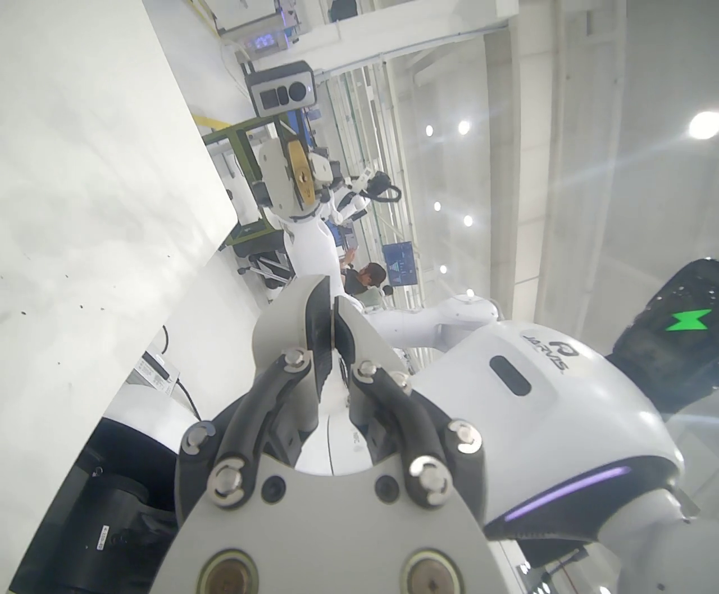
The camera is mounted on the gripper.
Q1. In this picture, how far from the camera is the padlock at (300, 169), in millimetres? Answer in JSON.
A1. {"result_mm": 199}

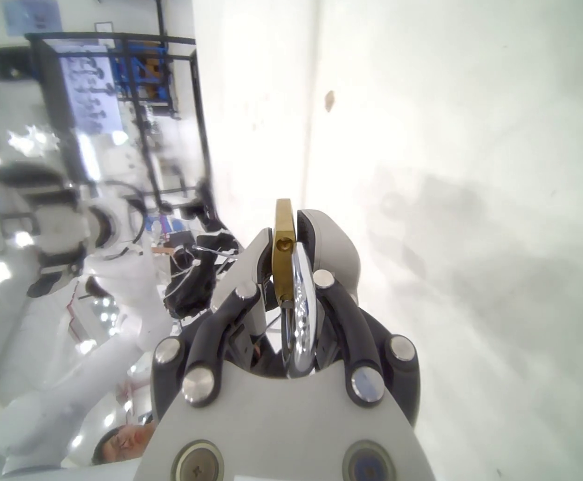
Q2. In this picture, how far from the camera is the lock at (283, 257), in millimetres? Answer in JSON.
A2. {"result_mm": 102}

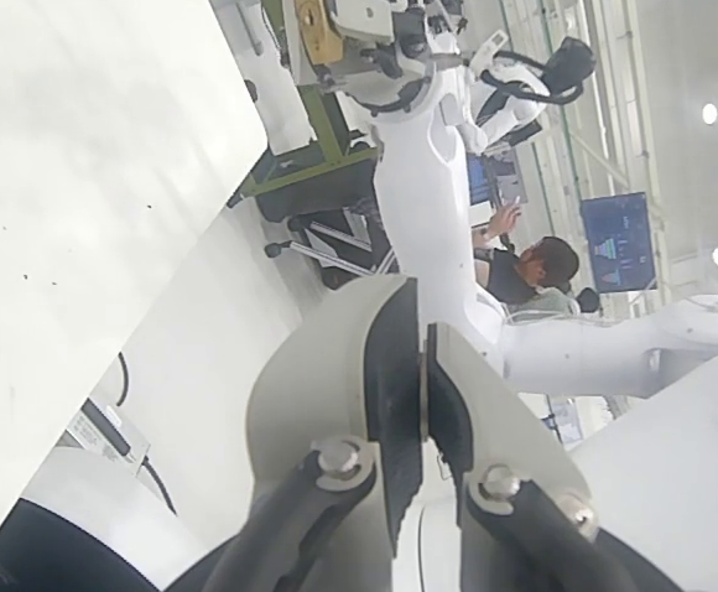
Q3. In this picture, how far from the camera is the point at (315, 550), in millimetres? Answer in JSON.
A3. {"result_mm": 83}

